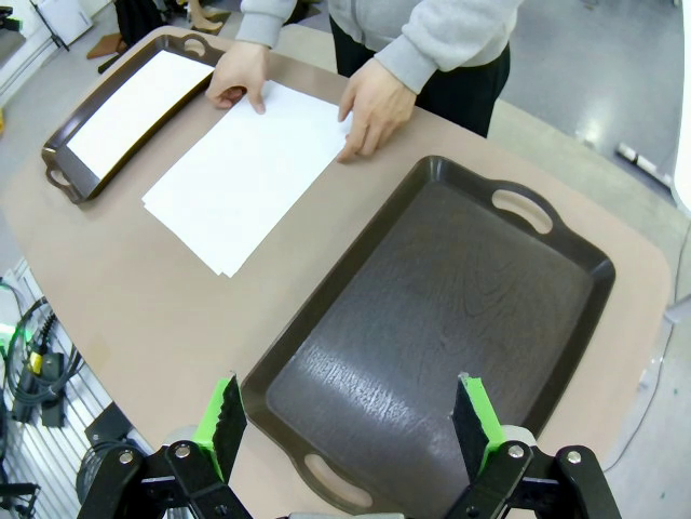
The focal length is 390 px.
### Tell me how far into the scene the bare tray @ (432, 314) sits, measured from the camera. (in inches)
Around 16.8 in.

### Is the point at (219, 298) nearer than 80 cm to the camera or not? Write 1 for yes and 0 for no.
1

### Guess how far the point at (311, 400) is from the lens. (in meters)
Looks like 0.408 m.

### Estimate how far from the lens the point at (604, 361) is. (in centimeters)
Depth: 38.4 cm.

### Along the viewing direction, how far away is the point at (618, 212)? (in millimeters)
Looks like 1436 mm.

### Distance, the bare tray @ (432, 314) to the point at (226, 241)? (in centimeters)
It's about 28.0 cm.

